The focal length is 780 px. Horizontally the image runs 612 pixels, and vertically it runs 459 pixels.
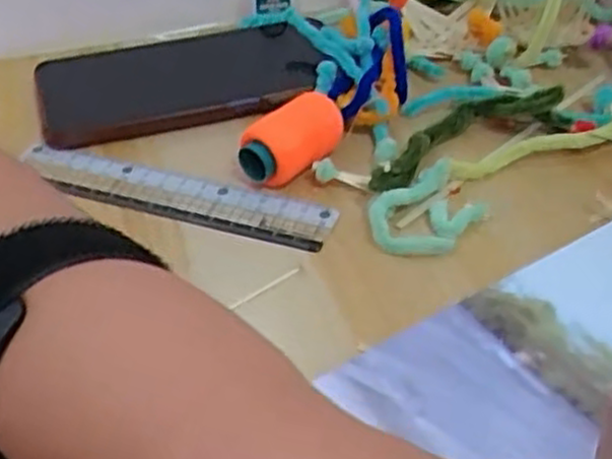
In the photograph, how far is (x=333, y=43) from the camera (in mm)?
420

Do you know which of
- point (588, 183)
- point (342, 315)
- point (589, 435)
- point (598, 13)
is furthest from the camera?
point (598, 13)

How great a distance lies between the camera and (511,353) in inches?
10.95

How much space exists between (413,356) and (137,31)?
296 millimetres

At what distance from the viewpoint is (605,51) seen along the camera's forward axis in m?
0.433

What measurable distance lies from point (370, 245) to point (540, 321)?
79 millimetres

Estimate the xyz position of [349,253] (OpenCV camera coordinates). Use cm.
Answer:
(1.8, 1.0, 33.0)

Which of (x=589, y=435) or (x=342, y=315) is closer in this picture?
(x=589, y=435)

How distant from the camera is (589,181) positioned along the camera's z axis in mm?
358

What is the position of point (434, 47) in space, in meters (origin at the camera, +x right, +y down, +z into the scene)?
(0.078, -0.110, 0.470)

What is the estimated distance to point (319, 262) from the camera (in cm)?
32.7

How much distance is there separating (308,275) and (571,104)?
0.194 metres

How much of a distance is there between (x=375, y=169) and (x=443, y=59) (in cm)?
11.5

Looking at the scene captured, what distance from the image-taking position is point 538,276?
0.306 m

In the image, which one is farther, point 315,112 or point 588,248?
point 315,112

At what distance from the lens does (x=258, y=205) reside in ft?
1.160

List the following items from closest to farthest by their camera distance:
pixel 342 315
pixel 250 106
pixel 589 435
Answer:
pixel 589 435 → pixel 342 315 → pixel 250 106

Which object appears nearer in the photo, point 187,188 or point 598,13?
point 187,188

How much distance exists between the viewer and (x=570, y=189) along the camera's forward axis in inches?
13.94

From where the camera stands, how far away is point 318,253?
329 millimetres

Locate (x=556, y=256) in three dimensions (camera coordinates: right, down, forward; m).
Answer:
(0.102, 0.011, 0.314)
